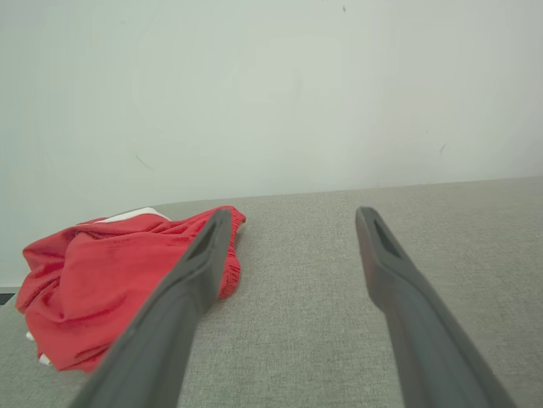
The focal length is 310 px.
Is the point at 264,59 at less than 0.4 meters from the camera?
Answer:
no
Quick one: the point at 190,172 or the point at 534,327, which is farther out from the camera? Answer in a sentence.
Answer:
Of the point at 534,327 and the point at 190,172, the one with the larger depth is the point at 190,172.
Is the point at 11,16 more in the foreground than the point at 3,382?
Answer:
no
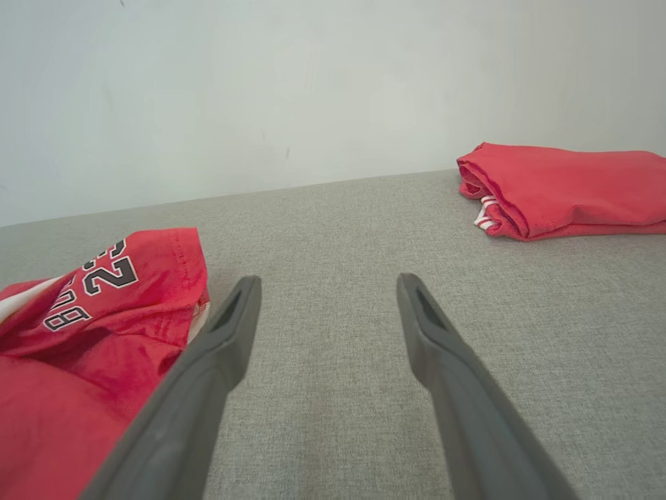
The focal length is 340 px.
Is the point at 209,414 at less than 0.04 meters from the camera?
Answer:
no
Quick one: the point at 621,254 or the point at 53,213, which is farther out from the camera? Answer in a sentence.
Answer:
Of the point at 53,213 and the point at 621,254, the one with the larger depth is the point at 53,213.
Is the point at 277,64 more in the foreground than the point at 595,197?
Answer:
no
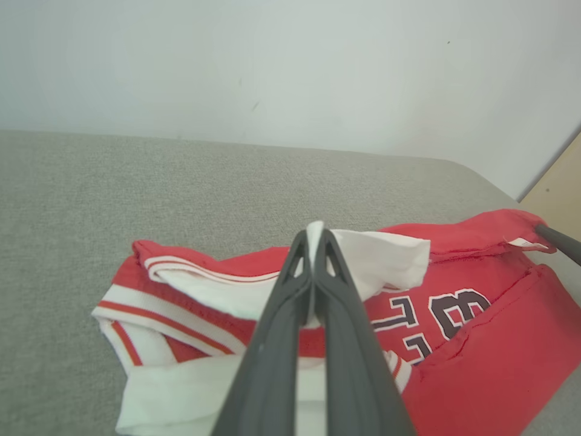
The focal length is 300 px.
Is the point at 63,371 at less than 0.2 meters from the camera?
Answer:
yes
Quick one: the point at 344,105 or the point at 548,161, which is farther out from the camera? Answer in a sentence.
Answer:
Of the point at 548,161 and the point at 344,105, the one with the larger depth is the point at 548,161.
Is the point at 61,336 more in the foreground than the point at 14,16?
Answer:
yes
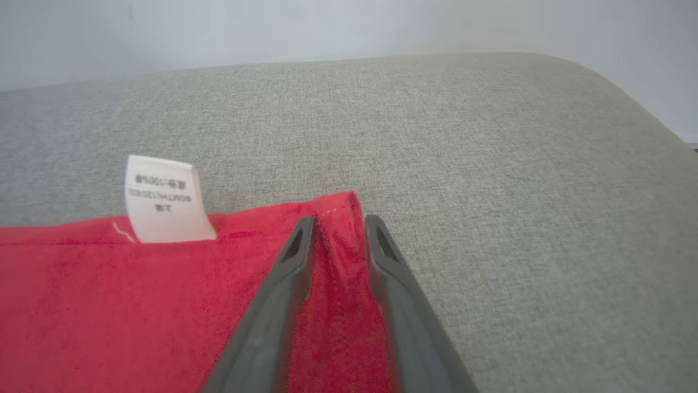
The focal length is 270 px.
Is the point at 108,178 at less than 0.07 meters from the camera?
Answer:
no
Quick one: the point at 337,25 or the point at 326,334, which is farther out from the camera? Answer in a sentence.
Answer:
Of the point at 326,334 and the point at 337,25, the one with the larger depth is the point at 337,25.
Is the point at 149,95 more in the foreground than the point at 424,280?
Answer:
no
